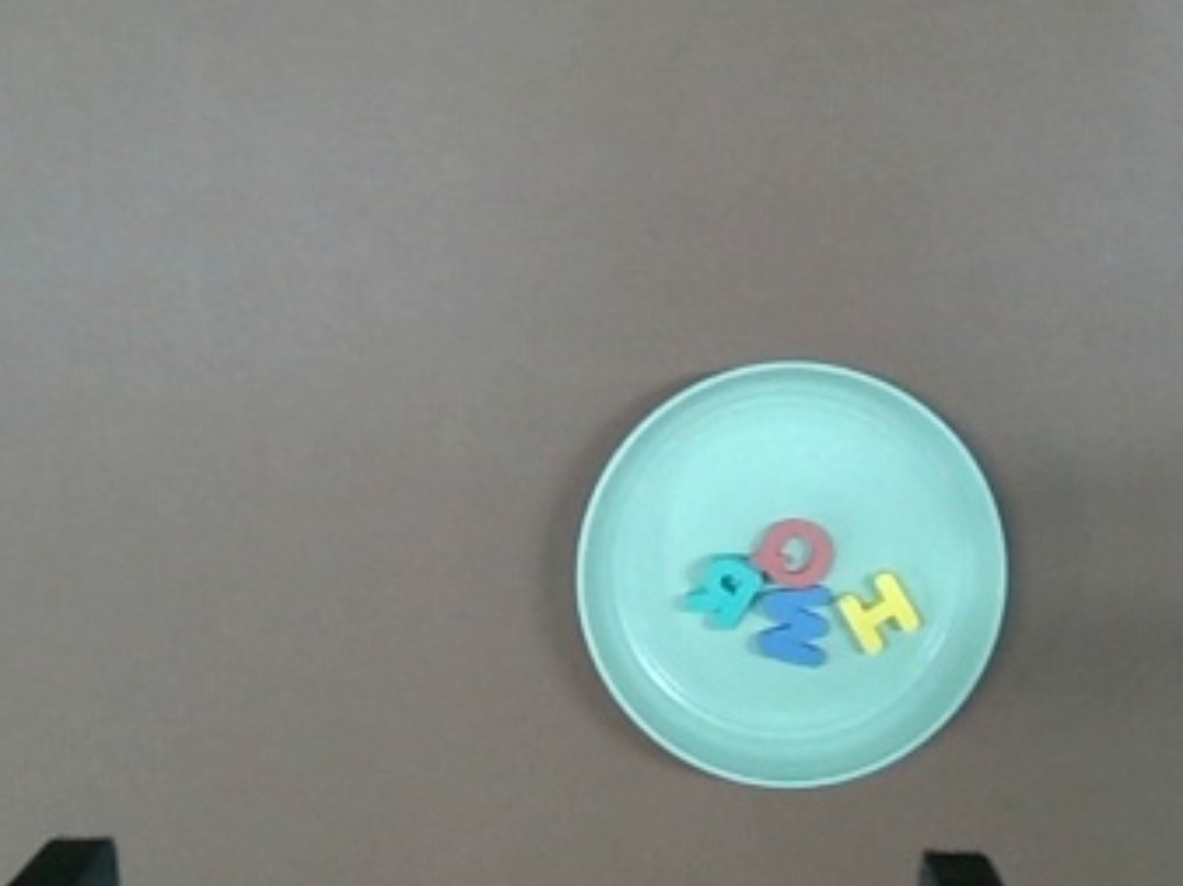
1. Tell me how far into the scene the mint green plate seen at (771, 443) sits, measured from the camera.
64.6 cm
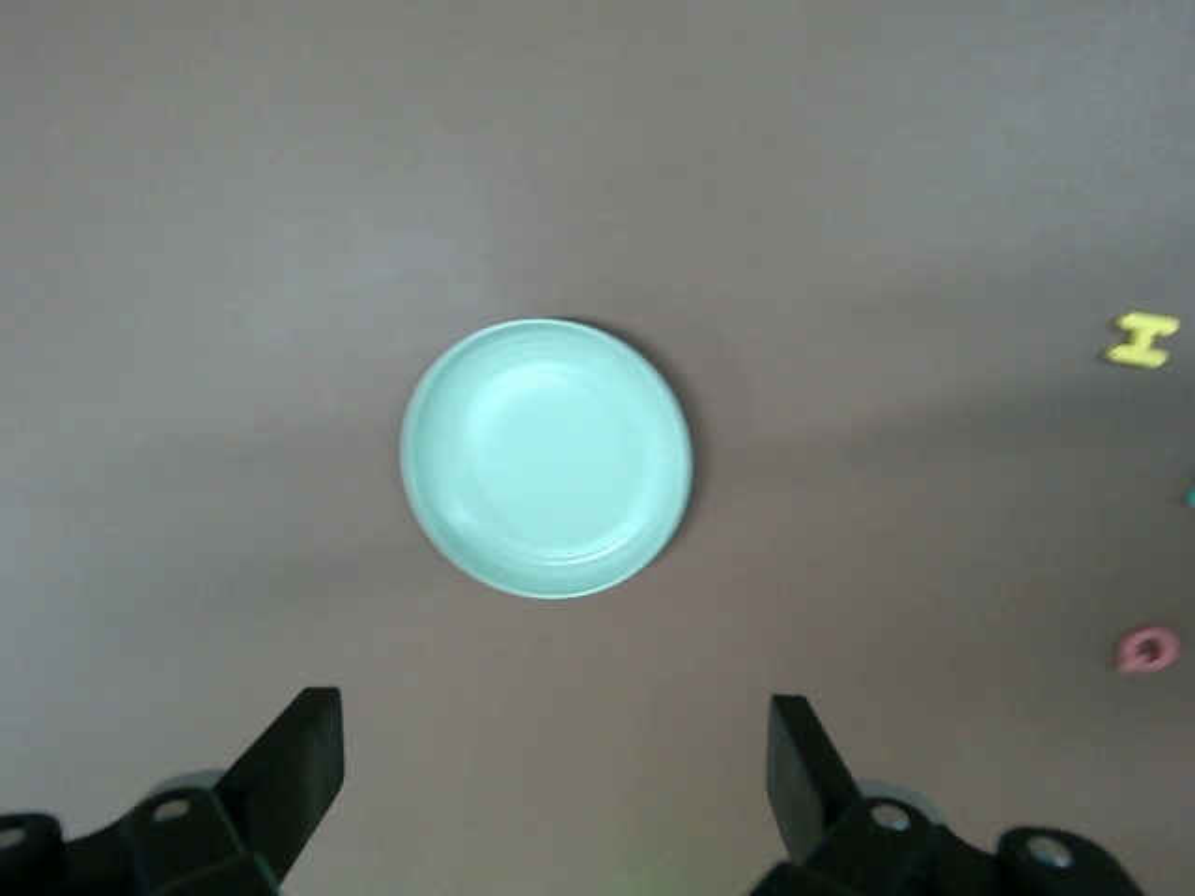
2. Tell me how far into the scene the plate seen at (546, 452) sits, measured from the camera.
51.9 cm
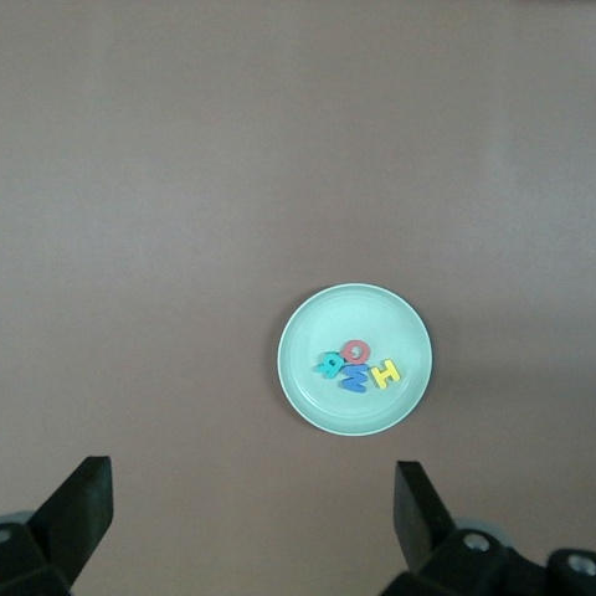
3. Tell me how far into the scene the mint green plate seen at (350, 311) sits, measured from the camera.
63.6 cm
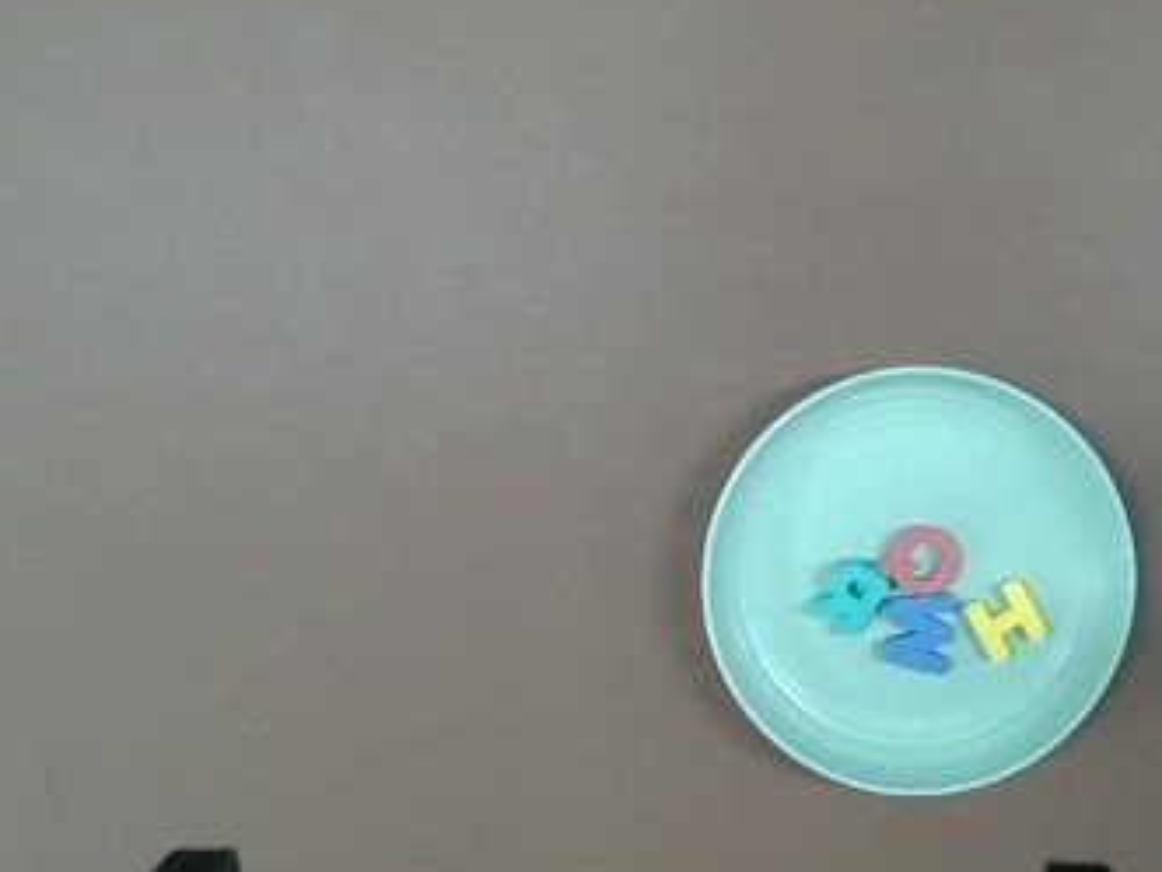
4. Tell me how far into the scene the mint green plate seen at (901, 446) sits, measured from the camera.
63.8 cm
